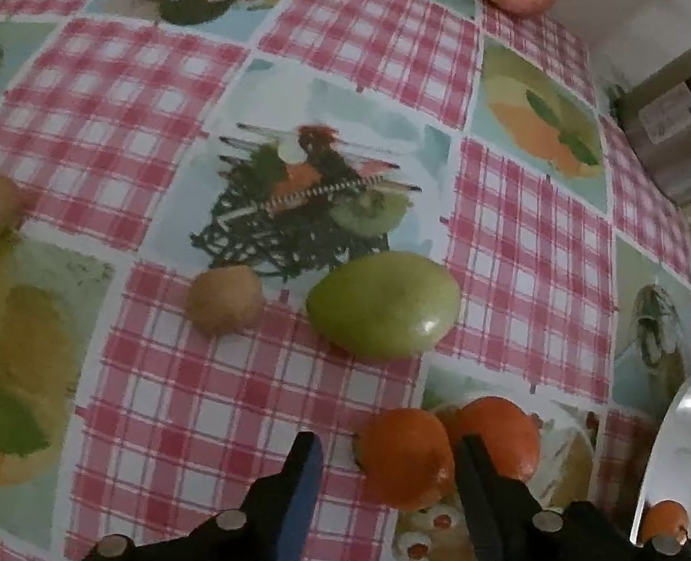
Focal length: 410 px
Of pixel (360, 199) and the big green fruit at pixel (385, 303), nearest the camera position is the big green fruit at pixel (385, 303).
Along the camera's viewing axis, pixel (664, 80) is 24 cm out.
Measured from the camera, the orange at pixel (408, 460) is 12 cm away.
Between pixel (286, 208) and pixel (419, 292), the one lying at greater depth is pixel (286, 208).
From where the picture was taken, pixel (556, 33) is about 30 cm away.
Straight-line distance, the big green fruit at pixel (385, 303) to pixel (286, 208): 6 cm.
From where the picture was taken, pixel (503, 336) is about 18 cm away.
